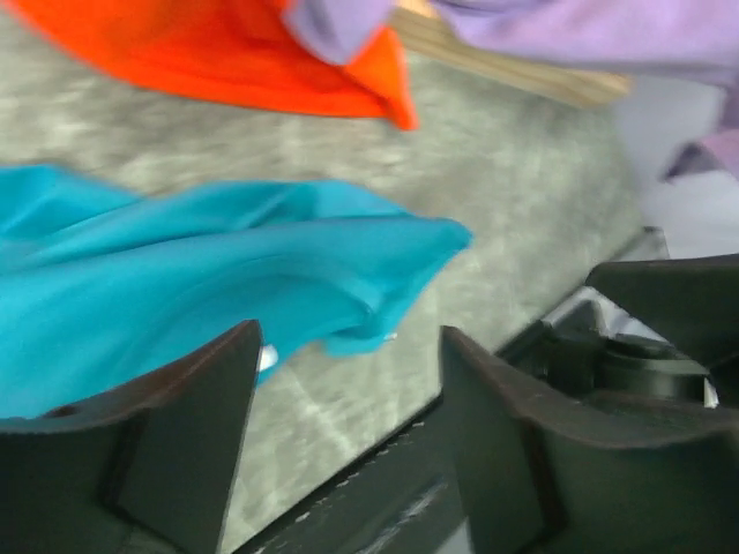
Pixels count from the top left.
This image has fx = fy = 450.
Horizontally, the teal cloth seen at (x=121, y=279) is offset from the gripper to the left.
The side-to-side move that centers the gripper on the lilac shirt seen at (x=684, y=39) is 8in right.
Measured along the approach axis, the fingertips are short of the lilac shirt seen at (x=684, y=39) by 9in.
